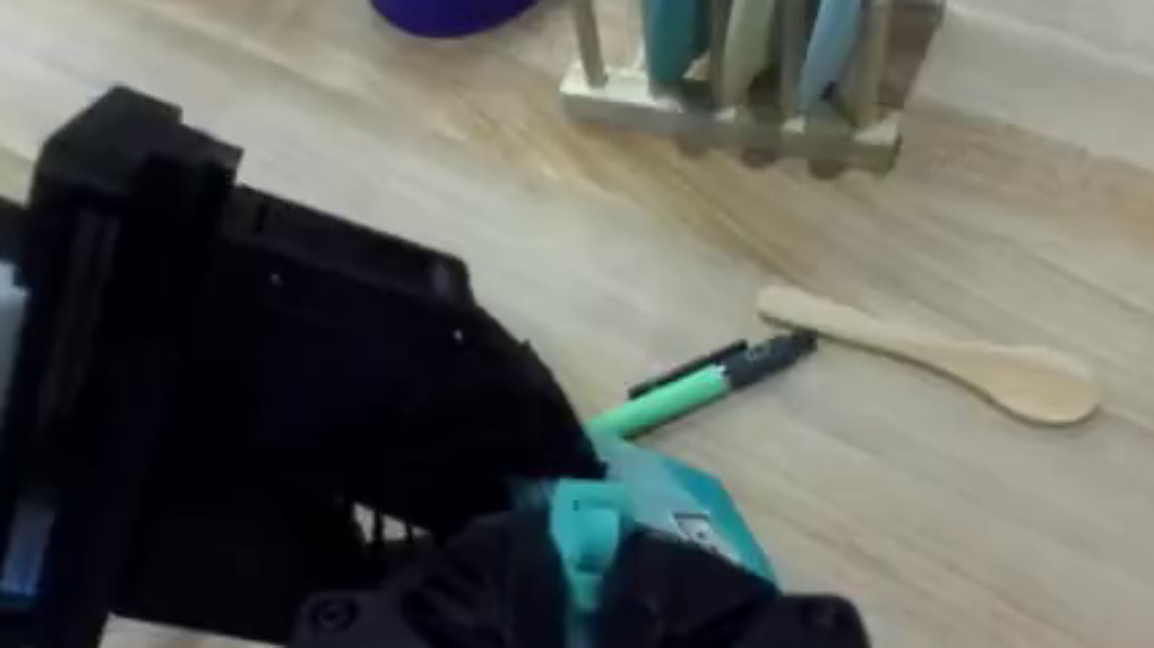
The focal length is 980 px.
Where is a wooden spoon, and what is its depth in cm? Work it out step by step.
Position in the image: (1034, 383)
Edge pixels: (762, 293), (1099, 405)
Apparent span = √((1099 − 762)² + (405 − 293)²) = 355 px
Physical span ≈ 11.1 cm
Distance = focal length × physical span / apparent span = 980 × 11.1 / 355 = 30.6 cm
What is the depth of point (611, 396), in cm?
33.9
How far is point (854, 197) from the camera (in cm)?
35.1
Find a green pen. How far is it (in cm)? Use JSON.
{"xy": [663, 401], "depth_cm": 32.5}
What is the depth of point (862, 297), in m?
0.34
